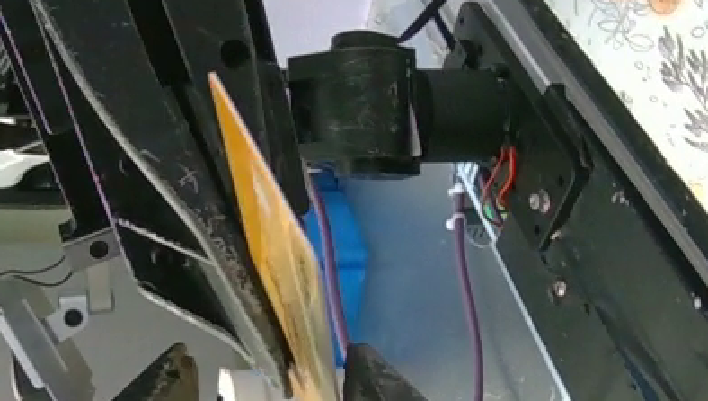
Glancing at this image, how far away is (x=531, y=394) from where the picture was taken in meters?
0.517

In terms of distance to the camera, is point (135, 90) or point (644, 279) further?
point (644, 279)

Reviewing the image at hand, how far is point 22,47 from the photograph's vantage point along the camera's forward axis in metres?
0.196

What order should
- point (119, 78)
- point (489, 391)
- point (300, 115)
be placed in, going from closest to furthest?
point (119, 78)
point (300, 115)
point (489, 391)

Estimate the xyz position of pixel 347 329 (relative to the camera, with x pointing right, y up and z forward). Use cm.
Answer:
(-0.9, -14.7, 87.8)

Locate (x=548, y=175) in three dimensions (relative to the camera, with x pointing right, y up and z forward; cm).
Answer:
(11.7, 1.4, 49.1)

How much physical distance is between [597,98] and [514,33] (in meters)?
0.097

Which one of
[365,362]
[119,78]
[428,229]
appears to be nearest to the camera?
[365,362]

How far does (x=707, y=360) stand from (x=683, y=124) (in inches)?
4.37

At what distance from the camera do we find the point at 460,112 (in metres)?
0.517

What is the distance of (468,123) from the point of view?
20.45 inches

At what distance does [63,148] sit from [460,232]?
428mm

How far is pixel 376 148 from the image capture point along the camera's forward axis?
47.6 centimetres

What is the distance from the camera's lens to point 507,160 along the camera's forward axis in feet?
1.763

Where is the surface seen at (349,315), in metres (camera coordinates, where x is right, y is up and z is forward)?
(-0.007, -0.129, 0.867)

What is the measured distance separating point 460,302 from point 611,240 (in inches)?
8.01

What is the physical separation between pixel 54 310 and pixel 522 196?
0.640m

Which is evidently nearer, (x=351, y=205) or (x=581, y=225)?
(x=581, y=225)

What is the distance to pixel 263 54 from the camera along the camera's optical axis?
0.228m

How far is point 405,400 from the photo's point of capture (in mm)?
108

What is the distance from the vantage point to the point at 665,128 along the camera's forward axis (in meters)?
0.400

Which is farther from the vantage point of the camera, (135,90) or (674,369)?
(674,369)

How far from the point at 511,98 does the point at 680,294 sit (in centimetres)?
18.8
